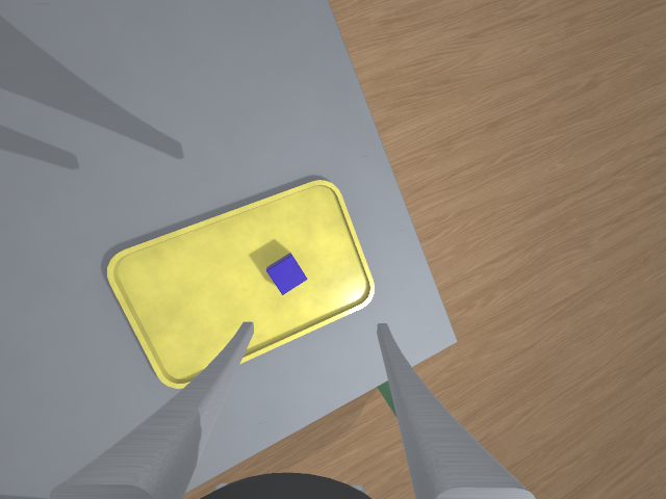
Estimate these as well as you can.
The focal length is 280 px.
<question>What depth would a depth sensor at the camera report for the cube located at (x=286, y=273)?</question>
<answer>Approx. 35.2 cm</answer>
<question>Find the depth of the tray located at (x=230, y=282).</question>
<answer>Approx. 37.6 cm</answer>
<question>Which is more close to camera, point (x=500, y=274) or point (x=386, y=305)?</question>
<answer>Point (x=386, y=305)</answer>
<question>what depth is point (x=524, y=315) at</question>
<answer>Approx. 130.6 cm</answer>
<question>What is the distance between the camera and point (x=491, y=200)?</question>
<answer>Approx. 122.8 cm</answer>
<question>Give the depth of point (x=45, y=292) relative to the camera.</question>
<answer>Approx. 33.6 cm</answer>
